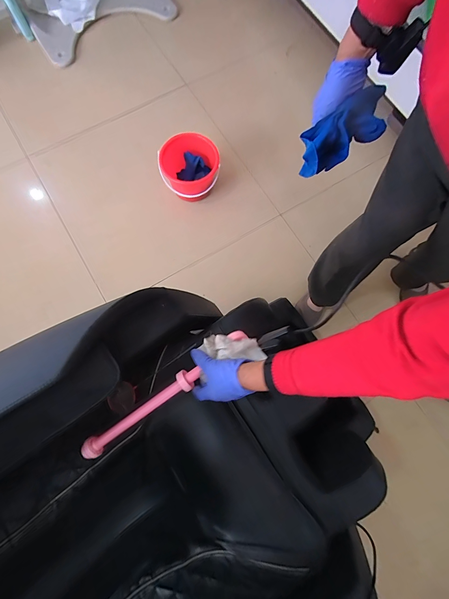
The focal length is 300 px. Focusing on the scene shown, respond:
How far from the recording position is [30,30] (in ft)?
4.64

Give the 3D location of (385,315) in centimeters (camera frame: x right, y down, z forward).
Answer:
(18.7, 1.9, 34.9)

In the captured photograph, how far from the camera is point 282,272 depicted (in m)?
1.20

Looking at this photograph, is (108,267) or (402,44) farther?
(108,267)

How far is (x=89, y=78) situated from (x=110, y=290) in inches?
42.63

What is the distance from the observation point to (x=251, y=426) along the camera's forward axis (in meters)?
0.65

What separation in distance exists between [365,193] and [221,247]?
61.3 centimetres

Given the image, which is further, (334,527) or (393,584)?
(393,584)

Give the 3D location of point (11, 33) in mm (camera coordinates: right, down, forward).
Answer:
(-1027, -1280, 1452)

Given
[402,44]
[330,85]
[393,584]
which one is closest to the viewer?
[402,44]

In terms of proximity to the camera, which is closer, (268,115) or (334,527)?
(334,527)

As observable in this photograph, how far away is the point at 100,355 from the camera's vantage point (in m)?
0.49

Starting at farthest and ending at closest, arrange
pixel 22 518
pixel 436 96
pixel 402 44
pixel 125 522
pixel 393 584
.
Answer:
pixel 393 584 > pixel 125 522 > pixel 22 518 > pixel 402 44 > pixel 436 96

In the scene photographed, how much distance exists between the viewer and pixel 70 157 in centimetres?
135.3

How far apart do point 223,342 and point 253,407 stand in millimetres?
219

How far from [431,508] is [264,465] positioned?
903 millimetres

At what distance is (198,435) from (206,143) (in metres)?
1.01

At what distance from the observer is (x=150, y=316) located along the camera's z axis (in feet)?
1.87

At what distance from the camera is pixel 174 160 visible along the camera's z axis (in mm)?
1176

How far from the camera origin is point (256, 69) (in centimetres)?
149.3

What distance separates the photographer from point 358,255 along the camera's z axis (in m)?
0.73

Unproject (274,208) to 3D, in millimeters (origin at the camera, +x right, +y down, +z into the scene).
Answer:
(207, -375, 1246)

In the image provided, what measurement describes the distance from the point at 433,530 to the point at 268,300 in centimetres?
98.6
